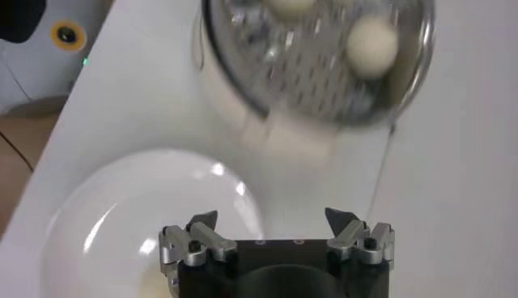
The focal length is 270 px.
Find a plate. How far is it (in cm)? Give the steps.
Pixel: (121, 219)
Edge pixels: (55, 223), (261, 223)
Apparent size = 261 − 55 = 206 px
True size ≈ 29.3 cm
Depth = focal length × true size ÷ apparent size = 270 × 29.3 ÷ 206 = 38.4 cm
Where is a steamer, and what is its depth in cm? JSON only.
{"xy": [315, 56], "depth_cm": 36.1}
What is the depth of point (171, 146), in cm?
42.5
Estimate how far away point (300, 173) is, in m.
0.518
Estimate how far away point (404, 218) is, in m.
0.542
